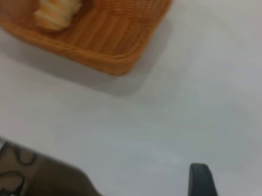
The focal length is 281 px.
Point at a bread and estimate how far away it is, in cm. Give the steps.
Pixel: (56, 14)
Edges: (35, 15), (73, 15)
Apparent span = 73 - 35 = 38 px
Actual span ≈ 6.8 cm
Depth = focal length · actual span / apparent span = 281 · 6.8 / 38 = 50.3 cm
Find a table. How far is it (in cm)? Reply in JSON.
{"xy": [222, 92], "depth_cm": 50.1}
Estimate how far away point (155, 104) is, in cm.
48.9
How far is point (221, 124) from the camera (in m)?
0.47
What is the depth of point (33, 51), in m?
0.54
